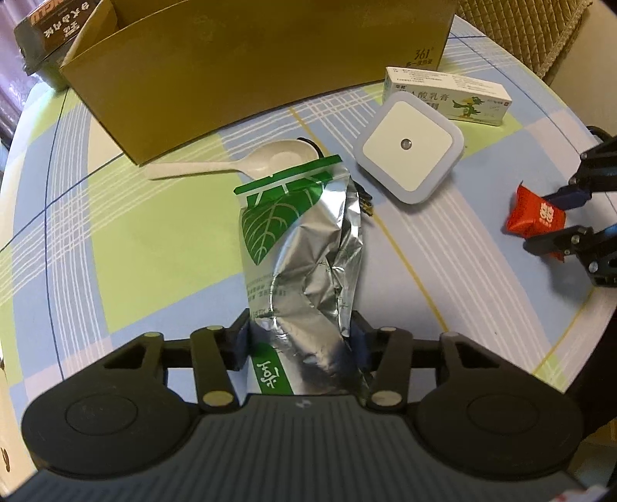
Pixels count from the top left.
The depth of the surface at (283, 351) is 11 cm.
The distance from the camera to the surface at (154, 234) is 20 cm.
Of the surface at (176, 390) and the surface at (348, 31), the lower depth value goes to the surface at (176, 390).
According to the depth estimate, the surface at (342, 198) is 14 cm from the camera.
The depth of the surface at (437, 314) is 17 cm.
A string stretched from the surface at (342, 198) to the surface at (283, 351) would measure 8 cm.
